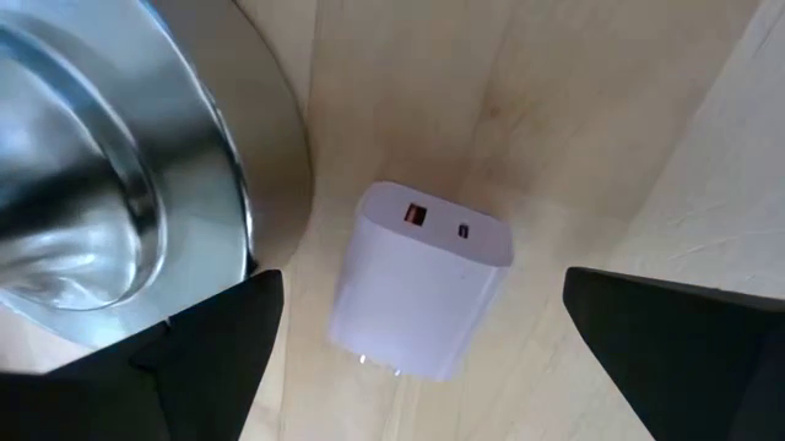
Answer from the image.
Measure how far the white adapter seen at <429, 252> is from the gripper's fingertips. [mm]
18

